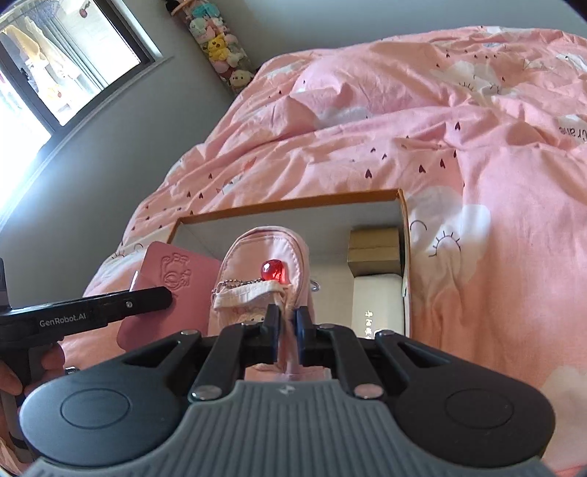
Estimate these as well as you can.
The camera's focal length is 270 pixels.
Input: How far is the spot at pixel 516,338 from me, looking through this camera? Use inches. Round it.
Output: Around 7 inches
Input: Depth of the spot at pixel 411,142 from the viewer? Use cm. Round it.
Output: Around 37 centimeters
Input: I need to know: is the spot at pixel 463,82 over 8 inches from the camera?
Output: Yes
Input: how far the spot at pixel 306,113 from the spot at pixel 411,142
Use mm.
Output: Around 284 millimeters
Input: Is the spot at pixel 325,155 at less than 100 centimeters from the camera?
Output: Yes
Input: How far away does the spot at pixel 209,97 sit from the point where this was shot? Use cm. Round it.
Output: Around 171 centimeters
